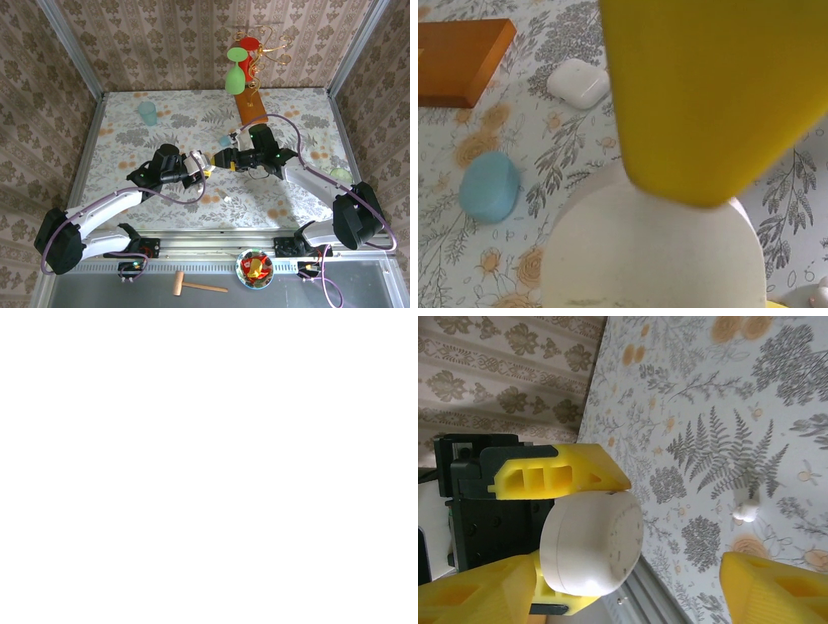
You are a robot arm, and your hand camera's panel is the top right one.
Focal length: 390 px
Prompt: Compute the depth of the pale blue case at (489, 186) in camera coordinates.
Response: 31 centimeters

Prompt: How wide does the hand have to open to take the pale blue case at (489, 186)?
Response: 5 centimeters

